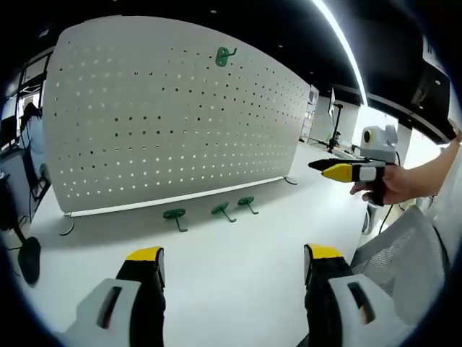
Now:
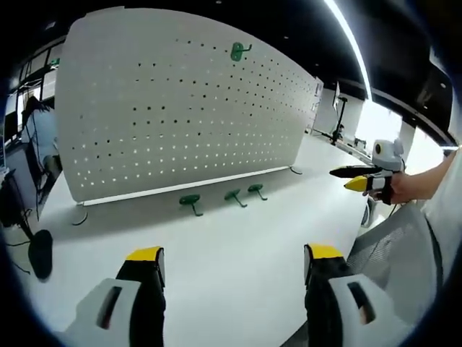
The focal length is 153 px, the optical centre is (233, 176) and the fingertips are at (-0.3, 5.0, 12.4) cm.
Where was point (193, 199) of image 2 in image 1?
[178, 213]
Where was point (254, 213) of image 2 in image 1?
[245, 227]
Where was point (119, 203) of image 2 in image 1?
[106, 215]
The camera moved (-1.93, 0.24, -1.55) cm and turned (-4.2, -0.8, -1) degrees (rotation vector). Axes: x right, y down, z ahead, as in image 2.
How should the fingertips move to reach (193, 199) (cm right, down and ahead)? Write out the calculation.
Same point in image 1: (178, 213)
Lens distortion: too large to triangulate
Depth ≈ 29.9 cm
Right of the camera = (x - centre x) × depth / focal length = (193 - 233) × 29.9 / 153 = -7.8 cm
Down from the camera = (y - centre y) × depth / focal length = (199 - 176) × 29.9 / 153 = 4.5 cm
From the fingertips = (right, down, depth) - fingertips = (-7.8, 4.5, 29.9) - (-0.3, 5.0, 12.4) = (-7.5, -0.5, 17.5) cm
Between the fingers? no
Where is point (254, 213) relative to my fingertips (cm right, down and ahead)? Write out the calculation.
Same point in image 1: (245, 227)
Lens distortion: small
With the camera's turn undone = (245, 227) rotated by (4.2, 0.8, 1) degrees = (246, 215)
Disparity in x = 246 - 254 = -8 px, too small to triangulate
Depth ≈ 31.4 cm
Right of the camera ≈ 4.5 cm
Down from the camera ≈ 7.8 cm
From the fingertips = (right, down, depth) - fingertips = (4.5, 7.8, 31.4) - (-0.3, 5.0, 12.4) = (4.8, 2.8, 19.0) cm
Between the fingers? no
